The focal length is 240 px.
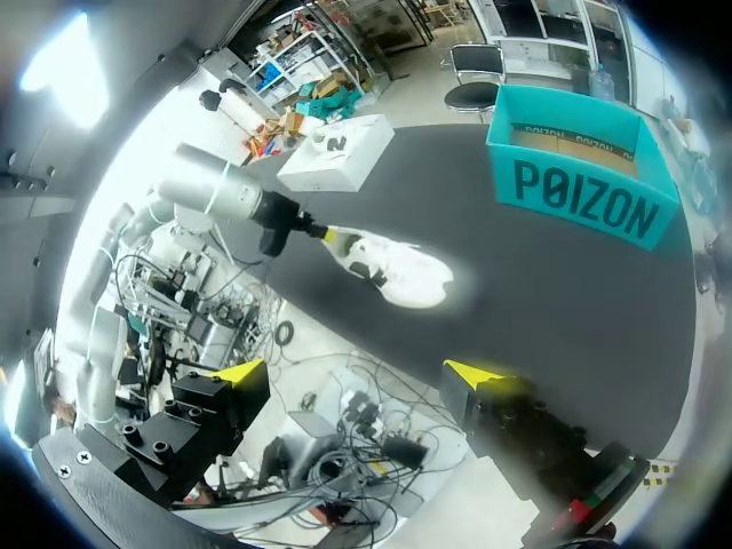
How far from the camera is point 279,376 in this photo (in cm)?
157.6

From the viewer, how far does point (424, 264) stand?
40.6cm

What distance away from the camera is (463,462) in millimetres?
725

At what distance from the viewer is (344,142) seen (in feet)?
2.564

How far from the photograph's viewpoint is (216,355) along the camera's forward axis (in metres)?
1.811

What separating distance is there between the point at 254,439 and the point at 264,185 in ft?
5.962

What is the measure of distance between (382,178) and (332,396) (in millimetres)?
1102

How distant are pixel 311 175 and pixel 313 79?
3498mm

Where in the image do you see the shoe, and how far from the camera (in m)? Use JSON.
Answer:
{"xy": [395, 272], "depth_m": 0.423}

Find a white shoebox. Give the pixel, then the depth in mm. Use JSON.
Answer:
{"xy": [336, 154], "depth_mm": 841}

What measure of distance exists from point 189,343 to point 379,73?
4874 mm

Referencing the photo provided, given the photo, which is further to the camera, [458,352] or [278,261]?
[278,261]

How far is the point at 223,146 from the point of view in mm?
3752

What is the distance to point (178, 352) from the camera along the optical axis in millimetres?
2788

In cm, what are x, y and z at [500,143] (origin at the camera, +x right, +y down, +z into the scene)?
(30.3, -28.5, 39.1)

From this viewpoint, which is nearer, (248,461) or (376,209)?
(376,209)

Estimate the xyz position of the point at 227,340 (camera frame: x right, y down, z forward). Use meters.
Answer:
(-1.154, 0.556, 1.859)

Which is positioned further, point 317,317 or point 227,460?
point 227,460

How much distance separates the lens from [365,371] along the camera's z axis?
1.166 metres
